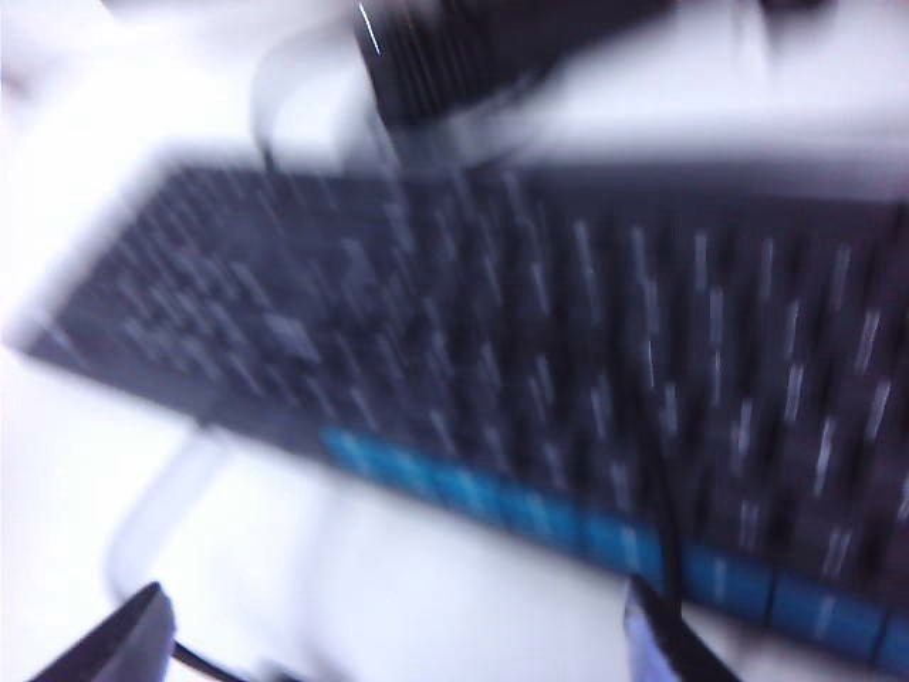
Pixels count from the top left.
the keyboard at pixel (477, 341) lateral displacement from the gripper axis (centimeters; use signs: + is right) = +1
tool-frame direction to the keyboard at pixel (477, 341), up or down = down
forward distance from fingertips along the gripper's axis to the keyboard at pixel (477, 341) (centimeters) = 12
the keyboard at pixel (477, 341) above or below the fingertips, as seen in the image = above
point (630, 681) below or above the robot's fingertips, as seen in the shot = below
